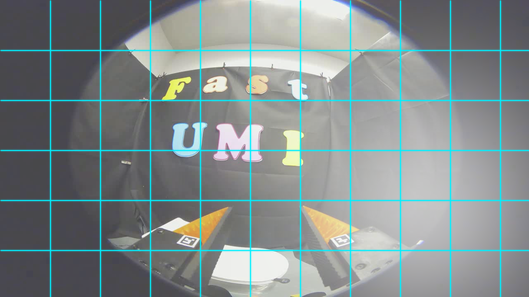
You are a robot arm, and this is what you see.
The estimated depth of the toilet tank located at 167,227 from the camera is 46.2cm.
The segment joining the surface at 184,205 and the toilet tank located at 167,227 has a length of 45.2cm.
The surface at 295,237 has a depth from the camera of 99.5cm.
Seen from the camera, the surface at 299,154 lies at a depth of 105.7cm.
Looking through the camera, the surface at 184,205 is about 88.7cm away.
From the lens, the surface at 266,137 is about 104.7cm away.
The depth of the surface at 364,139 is 81.1cm.
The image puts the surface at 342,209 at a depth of 85.3cm.
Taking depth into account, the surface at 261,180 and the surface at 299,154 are 37.8cm apart.
